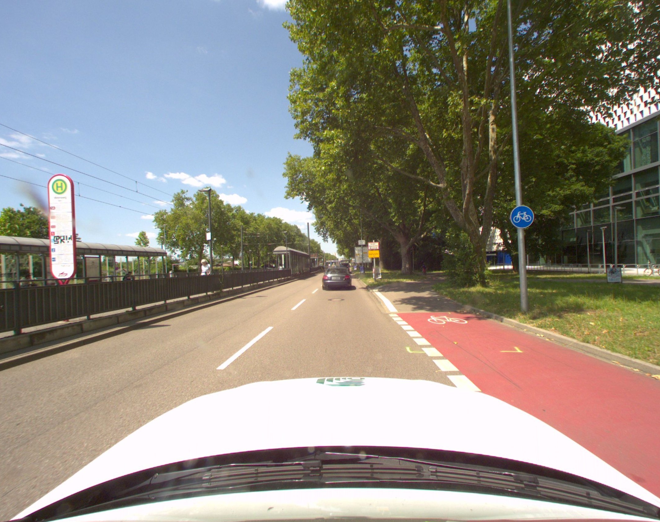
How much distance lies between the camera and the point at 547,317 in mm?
6827

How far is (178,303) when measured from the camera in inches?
400

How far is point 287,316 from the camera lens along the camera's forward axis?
8.92 meters

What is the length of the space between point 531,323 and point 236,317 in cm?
766

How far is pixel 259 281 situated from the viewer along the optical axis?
20081 millimetres

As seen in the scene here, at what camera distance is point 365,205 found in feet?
118

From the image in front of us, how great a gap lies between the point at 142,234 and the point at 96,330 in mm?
53124

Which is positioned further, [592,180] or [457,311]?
[592,180]

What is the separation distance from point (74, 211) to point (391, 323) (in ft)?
25.4

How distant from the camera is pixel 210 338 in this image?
647 cm

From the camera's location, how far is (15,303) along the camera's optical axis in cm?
540

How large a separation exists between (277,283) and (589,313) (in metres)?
20.4

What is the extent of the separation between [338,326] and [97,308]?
5686 millimetres

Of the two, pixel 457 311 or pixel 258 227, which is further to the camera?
pixel 258 227

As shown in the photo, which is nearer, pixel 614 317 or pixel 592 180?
pixel 614 317

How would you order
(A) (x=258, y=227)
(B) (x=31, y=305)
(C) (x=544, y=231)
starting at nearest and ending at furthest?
(B) (x=31, y=305), (C) (x=544, y=231), (A) (x=258, y=227)

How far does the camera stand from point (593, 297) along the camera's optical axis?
9014 mm

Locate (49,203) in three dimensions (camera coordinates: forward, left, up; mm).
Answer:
(6603, 6061, 1222)

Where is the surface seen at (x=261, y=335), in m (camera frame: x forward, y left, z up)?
(6.66, 1.54, -1.63)

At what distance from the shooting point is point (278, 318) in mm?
8833

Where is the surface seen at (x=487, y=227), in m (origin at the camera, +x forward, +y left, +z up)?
(15.22, -8.09, 1.68)

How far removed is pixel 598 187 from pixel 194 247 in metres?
59.7

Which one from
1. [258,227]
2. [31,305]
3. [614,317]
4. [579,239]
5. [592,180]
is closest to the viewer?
[31,305]
